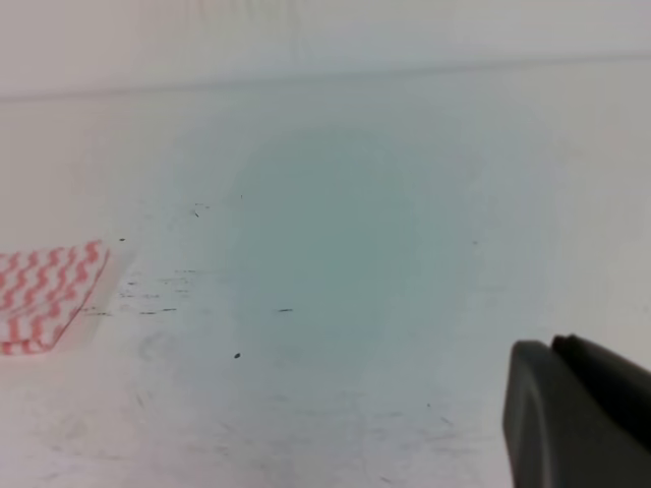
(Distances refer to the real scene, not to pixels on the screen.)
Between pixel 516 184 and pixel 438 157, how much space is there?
7.3 cm

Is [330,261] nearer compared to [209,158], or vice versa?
[330,261]

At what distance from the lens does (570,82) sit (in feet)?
2.06

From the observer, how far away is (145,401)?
31.5 cm

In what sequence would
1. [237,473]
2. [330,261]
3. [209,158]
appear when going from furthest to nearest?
[209,158] → [330,261] → [237,473]

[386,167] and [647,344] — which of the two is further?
[386,167]

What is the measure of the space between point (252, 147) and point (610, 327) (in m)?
0.34

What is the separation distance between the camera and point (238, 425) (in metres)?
0.30

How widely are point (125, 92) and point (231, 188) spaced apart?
285 mm

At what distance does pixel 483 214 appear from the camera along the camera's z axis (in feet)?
1.44

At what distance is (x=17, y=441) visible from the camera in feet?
0.98

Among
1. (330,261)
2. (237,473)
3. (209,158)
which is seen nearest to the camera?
(237,473)

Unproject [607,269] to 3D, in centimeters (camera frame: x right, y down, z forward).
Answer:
(17.7, 0.5, 37.7)

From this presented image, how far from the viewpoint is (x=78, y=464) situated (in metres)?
0.29

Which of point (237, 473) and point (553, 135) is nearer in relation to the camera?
point (237, 473)

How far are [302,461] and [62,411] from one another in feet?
0.41

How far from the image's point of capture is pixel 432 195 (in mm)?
466

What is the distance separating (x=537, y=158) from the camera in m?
0.50

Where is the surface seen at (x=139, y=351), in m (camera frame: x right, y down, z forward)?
(-0.097, 0.050, 0.345)

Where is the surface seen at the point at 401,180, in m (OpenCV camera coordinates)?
(0.069, -0.064, 0.488)

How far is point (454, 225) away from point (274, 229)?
0.13m

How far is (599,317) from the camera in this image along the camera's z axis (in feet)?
1.12

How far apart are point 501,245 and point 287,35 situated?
389mm
